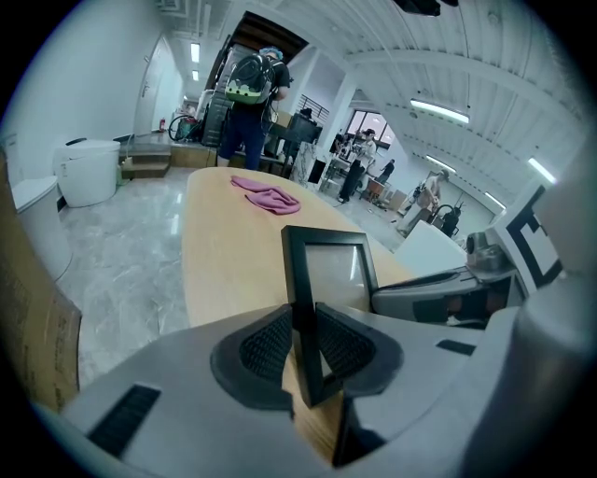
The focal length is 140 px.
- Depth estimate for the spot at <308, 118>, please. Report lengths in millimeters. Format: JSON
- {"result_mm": 2240}
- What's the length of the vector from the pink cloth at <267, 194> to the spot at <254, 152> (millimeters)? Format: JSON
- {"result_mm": 1114}
